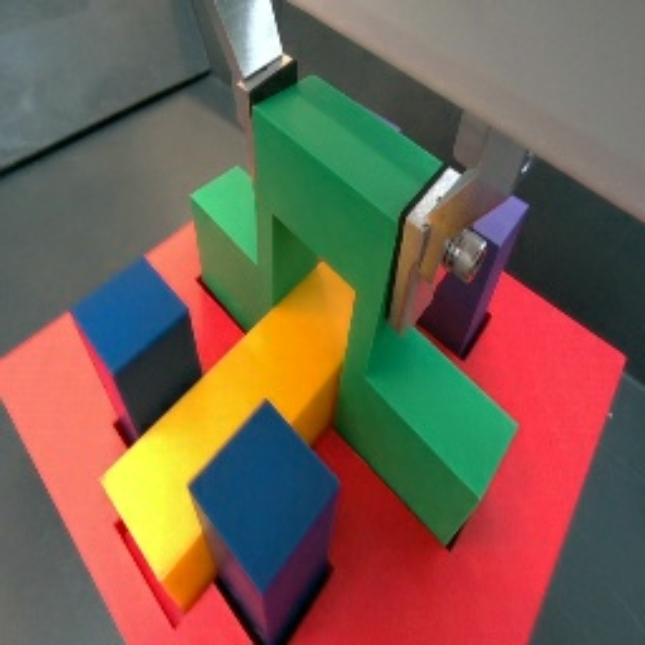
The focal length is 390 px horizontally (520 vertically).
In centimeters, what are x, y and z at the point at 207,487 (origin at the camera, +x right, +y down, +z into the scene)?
(-2.9, 3.4, 10.7)

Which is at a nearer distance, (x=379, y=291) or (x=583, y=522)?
(x=379, y=291)

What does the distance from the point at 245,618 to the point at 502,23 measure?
6.18 inches

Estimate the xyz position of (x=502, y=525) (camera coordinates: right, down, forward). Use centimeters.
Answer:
(7.7, 6.3, 16.0)

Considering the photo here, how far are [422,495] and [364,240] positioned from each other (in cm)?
7.8

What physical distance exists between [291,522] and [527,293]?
0.19 m

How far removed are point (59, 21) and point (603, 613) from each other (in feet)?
1.79

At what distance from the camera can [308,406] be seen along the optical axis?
0.16m

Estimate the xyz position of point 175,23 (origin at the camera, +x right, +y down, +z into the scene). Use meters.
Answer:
(-0.159, -0.253, 0.440)

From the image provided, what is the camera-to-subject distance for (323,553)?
0.444ft

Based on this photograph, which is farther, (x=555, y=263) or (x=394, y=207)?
(x=555, y=263)

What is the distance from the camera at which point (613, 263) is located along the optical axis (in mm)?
257

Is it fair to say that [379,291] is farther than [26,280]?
No

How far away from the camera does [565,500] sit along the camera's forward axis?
16.7 cm

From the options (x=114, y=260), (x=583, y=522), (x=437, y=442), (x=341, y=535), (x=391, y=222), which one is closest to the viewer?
(x=391, y=222)

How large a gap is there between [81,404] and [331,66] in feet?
0.98

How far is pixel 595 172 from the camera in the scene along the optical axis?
2.45 inches

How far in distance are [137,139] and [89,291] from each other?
0.16 meters

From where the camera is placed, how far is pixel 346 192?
0.367ft

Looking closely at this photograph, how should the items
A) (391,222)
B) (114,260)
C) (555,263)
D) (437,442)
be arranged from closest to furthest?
(391,222)
(437,442)
(555,263)
(114,260)

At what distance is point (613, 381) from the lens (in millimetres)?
199

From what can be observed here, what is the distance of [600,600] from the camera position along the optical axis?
7.78 inches

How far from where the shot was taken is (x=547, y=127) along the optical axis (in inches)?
2.53
